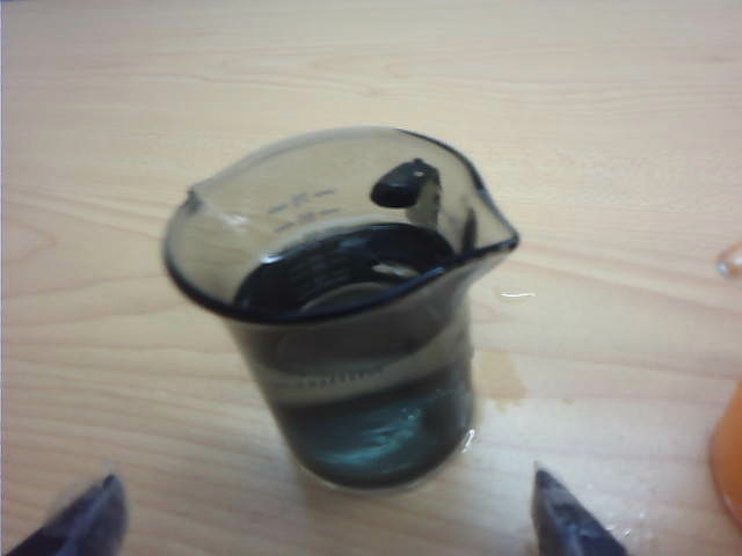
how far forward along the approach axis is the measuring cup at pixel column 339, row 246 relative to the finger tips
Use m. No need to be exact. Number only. 0.05
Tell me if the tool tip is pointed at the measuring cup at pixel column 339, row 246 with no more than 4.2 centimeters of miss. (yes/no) Yes.
